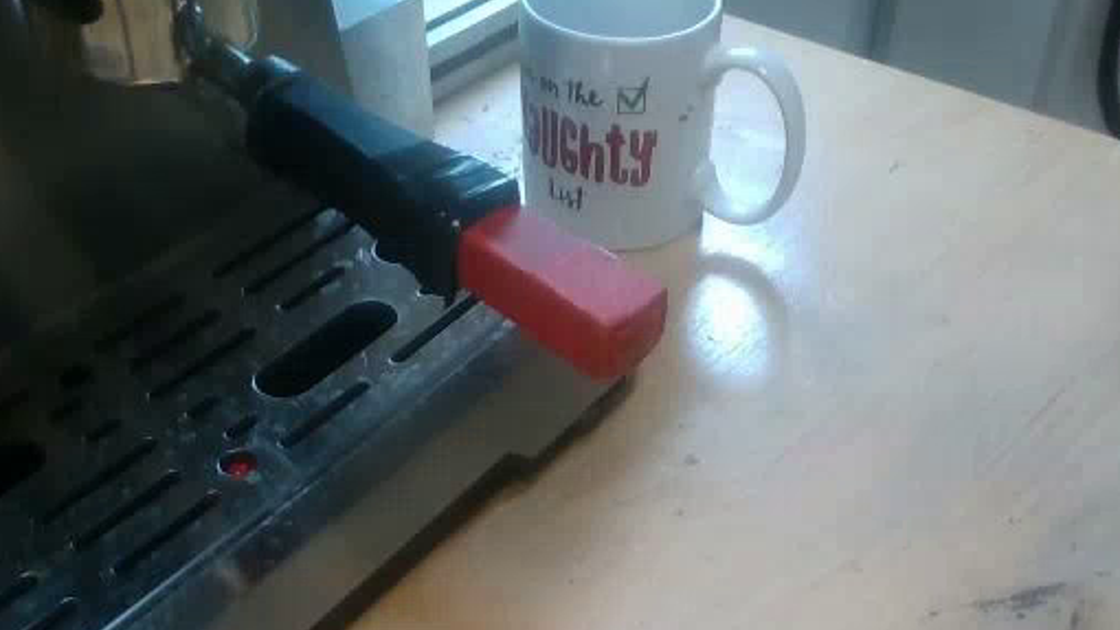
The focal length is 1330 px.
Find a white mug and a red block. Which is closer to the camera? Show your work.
White mug: pixel (624, 106), depth ≈ 51.7 cm
Red block: pixel (563, 293), depth ≈ 28.9 cm
Compare the depths: 28.9 < 51.7
Closer: red block
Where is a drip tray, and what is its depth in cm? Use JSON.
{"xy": [132, 490], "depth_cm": 37.5}
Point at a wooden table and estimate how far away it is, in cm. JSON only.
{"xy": [877, 556], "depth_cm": 44.0}
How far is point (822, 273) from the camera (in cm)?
55.9
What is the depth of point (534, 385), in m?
0.436
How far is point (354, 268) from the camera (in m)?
0.457
